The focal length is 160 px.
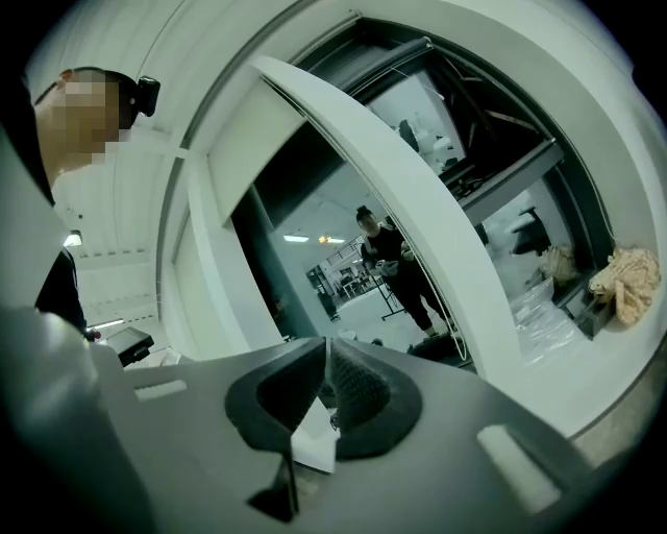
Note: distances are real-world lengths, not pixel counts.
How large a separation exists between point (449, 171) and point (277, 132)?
3.624 feet

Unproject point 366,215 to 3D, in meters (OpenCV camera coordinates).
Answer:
(0.285, -0.428, 1.327)

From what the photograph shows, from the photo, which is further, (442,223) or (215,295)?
(215,295)

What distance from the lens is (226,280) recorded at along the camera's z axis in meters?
0.667

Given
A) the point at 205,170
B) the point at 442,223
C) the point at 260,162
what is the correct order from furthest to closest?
the point at 205,170
the point at 260,162
the point at 442,223

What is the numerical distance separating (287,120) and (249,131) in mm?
298

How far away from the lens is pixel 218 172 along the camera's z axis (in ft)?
2.618

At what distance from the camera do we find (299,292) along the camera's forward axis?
1.036 meters

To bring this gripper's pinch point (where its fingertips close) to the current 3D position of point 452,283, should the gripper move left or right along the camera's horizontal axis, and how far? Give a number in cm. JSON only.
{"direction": "right", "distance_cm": 21.6}

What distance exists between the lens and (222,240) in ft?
2.440

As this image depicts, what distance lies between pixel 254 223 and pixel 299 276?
0.557 m

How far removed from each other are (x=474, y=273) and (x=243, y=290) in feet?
2.816

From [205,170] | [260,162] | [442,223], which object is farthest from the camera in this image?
[205,170]

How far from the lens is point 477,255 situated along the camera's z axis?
211mm

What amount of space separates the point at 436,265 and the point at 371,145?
0.269 m

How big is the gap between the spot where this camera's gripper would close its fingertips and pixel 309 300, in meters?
0.988

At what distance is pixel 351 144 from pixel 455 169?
3.493 ft

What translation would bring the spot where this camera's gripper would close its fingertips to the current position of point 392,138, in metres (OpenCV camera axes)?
(0.123, -0.302, 0.144)

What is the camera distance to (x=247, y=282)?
2.460 feet

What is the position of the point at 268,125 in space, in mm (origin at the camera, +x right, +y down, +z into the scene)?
(-308, -651, 562)

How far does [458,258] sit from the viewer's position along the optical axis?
22.8 cm

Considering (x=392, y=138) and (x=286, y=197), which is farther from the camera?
(x=286, y=197)

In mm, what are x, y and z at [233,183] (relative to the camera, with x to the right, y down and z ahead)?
(-538, -437, 706)

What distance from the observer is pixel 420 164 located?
238 mm

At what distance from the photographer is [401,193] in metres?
0.261

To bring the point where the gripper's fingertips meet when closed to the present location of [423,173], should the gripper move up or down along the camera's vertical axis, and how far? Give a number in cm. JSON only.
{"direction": "up", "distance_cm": 21.6}

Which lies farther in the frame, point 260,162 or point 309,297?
point 309,297
